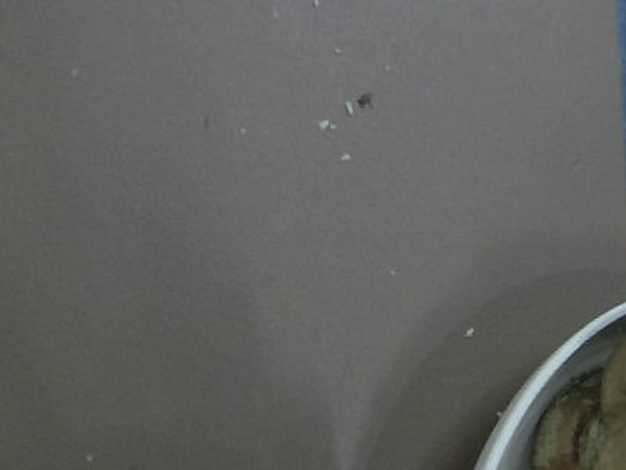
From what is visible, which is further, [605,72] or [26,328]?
[605,72]

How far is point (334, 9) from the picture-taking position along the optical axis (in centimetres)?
21.9

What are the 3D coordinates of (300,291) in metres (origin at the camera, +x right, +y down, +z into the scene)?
(-0.003, 0.016, 0.198)

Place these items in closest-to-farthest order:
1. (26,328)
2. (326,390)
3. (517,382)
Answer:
1. (26,328)
2. (326,390)
3. (517,382)

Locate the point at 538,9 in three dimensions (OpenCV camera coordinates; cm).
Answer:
(8.0, -8.0, 25.0)

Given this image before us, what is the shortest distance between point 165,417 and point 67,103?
0.083m

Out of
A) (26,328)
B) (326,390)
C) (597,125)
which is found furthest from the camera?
(597,125)

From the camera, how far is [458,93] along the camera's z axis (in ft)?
0.756

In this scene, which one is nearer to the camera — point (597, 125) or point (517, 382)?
point (517, 382)

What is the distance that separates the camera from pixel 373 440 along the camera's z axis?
0.198m

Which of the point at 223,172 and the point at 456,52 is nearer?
the point at 223,172

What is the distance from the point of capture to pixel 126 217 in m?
0.185

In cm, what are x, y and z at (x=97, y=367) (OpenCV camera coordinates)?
(-5.3, 3.3, 17.6)

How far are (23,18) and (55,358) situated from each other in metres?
0.085

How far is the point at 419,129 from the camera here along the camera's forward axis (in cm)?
22.2

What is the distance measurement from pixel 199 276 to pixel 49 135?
0.166 feet

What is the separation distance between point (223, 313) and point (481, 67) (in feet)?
0.395

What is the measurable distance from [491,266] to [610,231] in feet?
0.176

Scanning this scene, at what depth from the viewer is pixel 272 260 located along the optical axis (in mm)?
197

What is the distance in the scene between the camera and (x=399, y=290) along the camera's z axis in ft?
0.688

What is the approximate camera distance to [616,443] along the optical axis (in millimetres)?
177

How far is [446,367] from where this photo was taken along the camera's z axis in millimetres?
210
